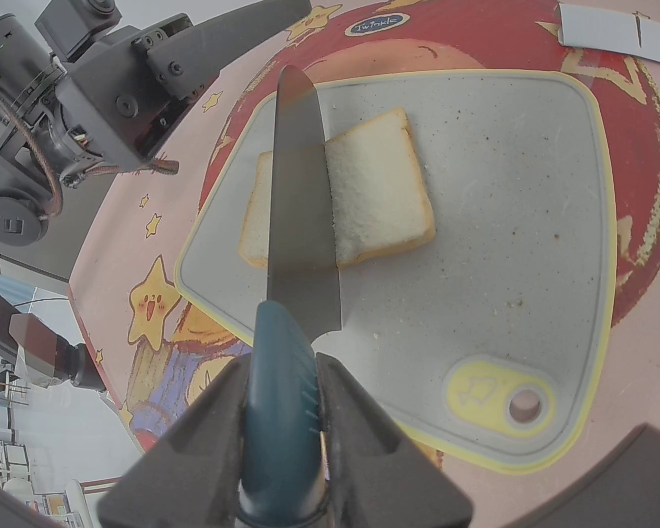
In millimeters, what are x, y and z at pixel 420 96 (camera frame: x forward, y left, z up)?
(142, -61, 102)

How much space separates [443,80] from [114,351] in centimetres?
36.1

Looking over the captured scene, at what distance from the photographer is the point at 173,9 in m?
0.314

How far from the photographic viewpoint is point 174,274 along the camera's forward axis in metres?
0.194

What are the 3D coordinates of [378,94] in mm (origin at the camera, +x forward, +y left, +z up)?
(156, -37, 113)

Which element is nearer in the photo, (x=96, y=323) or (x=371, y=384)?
(x=371, y=384)

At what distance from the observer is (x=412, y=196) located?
117mm

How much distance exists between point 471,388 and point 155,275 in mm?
244

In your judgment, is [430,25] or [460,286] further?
[430,25]

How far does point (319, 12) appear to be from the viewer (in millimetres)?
241

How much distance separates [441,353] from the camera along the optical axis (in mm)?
104

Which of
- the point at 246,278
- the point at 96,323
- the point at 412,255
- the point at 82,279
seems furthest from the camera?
the point at 82,279

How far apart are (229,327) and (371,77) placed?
0.660ft

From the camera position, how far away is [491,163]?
11.5 centimetres

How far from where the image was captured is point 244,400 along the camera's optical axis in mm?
69

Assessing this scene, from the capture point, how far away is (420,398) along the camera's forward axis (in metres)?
0.102

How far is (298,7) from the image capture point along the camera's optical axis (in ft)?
0.257

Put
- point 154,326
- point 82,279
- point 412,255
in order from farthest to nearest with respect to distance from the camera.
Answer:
point 82,279 → point 154,326 → point 412,255

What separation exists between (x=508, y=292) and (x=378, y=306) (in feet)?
0.182

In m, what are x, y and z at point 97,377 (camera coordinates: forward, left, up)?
(0.331, 0.388, -0.216)

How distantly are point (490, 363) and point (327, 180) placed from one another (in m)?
0.115

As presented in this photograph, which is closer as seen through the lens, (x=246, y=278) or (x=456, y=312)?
(x=456, y=312)

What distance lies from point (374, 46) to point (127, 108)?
20.3cm
